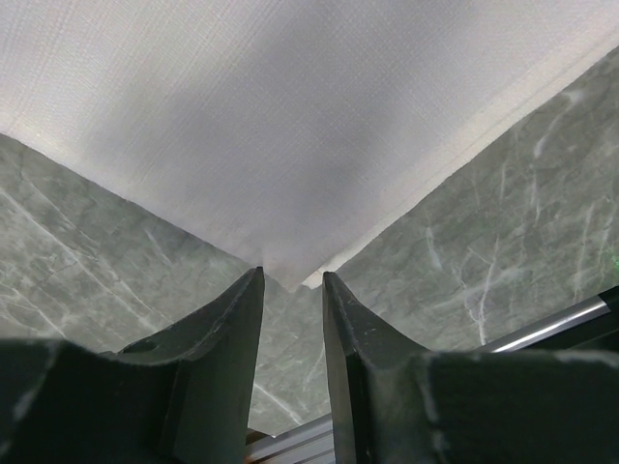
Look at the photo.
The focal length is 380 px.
- How far the fingers are from the cloth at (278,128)? Spell it out.
- Six centimetres.
